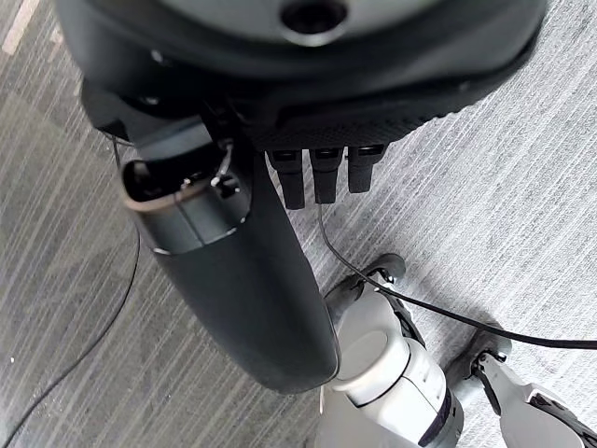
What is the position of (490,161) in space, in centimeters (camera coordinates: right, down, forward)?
(36.5, -13.7, 54.1)

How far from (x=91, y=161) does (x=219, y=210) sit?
2.721ft

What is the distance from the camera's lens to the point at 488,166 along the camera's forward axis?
1.777 ft

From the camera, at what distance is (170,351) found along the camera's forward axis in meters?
0.677

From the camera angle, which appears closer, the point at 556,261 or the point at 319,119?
the point at 319,119

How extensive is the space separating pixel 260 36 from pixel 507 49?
43mm

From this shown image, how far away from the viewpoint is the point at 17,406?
0.777 metres

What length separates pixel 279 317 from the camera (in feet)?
0.267

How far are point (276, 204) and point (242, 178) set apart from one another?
0.55 inches

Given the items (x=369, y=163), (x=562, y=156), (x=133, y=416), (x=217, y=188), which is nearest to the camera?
(x=217, y=188)

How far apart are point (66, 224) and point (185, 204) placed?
0.874 m

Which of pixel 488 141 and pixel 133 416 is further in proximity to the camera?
pixel 133 416

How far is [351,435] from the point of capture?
0.216 m

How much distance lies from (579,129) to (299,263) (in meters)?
0.698

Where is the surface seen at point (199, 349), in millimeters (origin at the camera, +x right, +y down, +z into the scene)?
(-233, 273, 662)

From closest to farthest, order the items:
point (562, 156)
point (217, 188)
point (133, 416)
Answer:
point (217, 188) < point (562, 156) < point (133, 416)

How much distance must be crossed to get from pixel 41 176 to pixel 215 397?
0.715 meters

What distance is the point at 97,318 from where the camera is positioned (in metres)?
0.714

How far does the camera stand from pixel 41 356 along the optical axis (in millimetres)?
752

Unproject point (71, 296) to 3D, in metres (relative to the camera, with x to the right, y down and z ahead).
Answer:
(-0.585, 0.163, 0.726)

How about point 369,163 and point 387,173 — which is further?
point 387,173

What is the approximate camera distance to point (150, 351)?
2.254 feet

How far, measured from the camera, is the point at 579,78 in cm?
50.8
